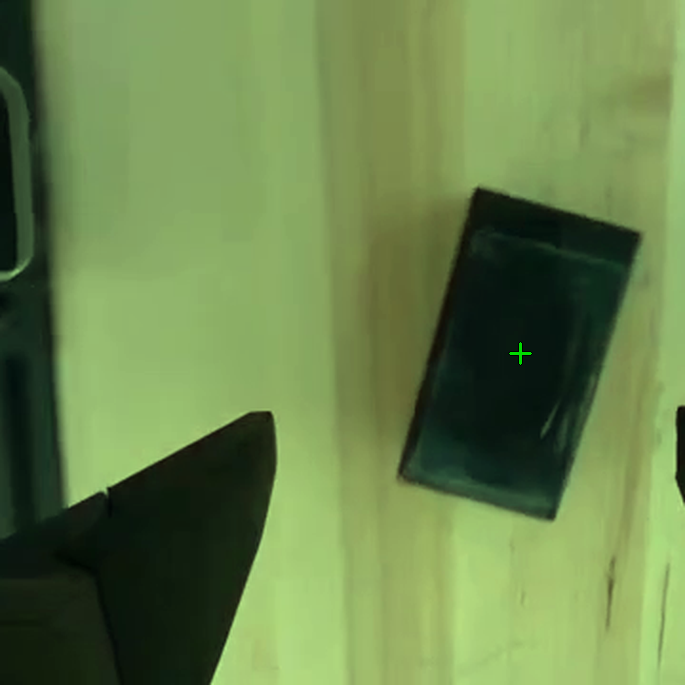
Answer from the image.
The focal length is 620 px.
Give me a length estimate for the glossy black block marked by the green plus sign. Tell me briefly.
6.0 centimeters.
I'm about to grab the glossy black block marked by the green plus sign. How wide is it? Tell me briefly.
Around 3.4 centimeters, I'd say.
